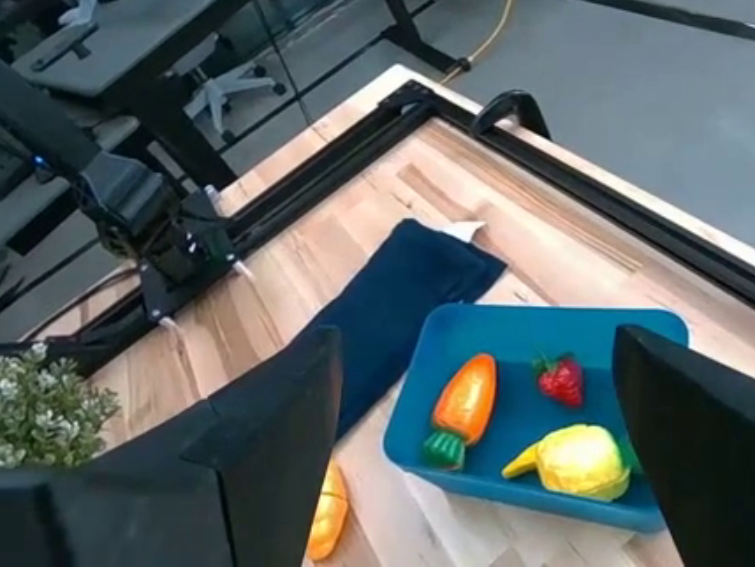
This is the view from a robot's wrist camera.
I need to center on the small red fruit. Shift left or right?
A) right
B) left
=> A
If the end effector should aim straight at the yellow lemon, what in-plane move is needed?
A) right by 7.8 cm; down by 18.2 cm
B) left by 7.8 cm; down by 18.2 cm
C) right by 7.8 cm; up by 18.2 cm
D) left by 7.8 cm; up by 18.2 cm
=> A
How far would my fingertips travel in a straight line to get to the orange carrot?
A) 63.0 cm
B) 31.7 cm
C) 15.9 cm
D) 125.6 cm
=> B
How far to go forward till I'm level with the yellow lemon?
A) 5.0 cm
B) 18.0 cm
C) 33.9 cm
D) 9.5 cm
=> B
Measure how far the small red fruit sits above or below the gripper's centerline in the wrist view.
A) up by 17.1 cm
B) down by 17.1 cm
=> B
